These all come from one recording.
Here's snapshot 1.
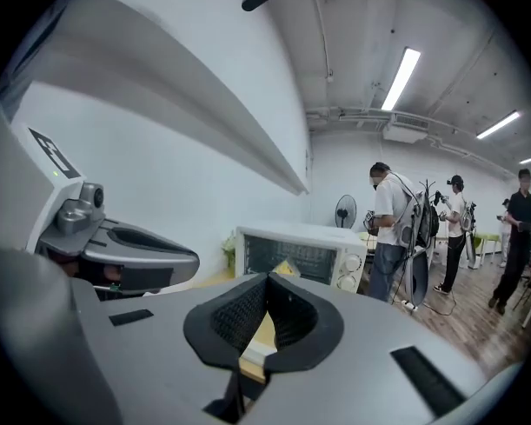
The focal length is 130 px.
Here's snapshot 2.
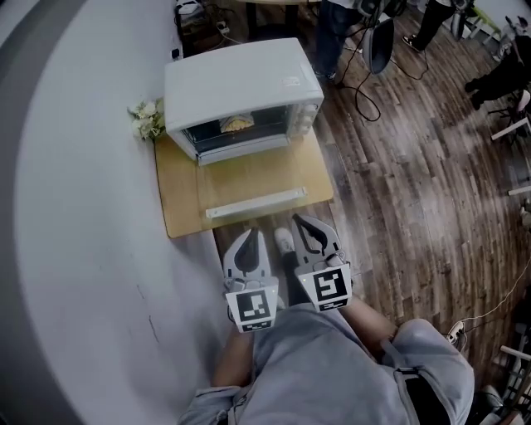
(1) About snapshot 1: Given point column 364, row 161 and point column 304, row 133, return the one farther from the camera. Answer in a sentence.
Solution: Checking point column 364, row 161 against point column 304, row 133, the farther from the camera turns out to be point column 364, row 161.
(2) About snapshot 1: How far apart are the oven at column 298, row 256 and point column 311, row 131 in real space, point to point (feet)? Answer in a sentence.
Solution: The real-world distance between the oven at column 298, row 256 and point column 311, row 131 is approximately 11.8 ft.
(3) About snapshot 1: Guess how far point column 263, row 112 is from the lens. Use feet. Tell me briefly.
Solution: The depth of point column 263, row 112 is 1.9 ft.
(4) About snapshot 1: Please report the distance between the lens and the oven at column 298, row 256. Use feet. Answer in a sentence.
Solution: The oven at column 298, row 256 sits 2.0 ft from the camera.
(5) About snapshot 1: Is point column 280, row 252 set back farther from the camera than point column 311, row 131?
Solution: no
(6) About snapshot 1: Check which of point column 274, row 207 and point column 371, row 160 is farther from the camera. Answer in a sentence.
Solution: Between point column 274, row 207 and point column 371, row 160, the more distant from the lens is point column 371, row 160.
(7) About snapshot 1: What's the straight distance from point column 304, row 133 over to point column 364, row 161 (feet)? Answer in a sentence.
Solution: The vector from point column 304, row 133 to point column 364, row 161 has a length of 5.6 ft.
